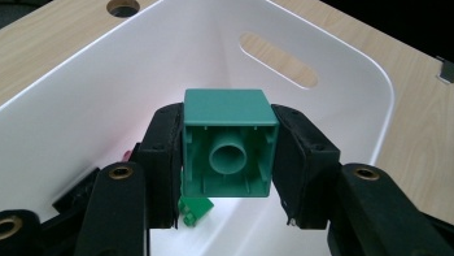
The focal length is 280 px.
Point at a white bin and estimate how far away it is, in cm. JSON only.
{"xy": [62, 130], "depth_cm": 20.8}
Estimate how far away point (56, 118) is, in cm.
19.5
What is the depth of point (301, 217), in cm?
7.6
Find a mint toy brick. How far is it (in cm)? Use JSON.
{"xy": [231, 122], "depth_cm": 8.0}
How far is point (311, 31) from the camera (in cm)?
22.4
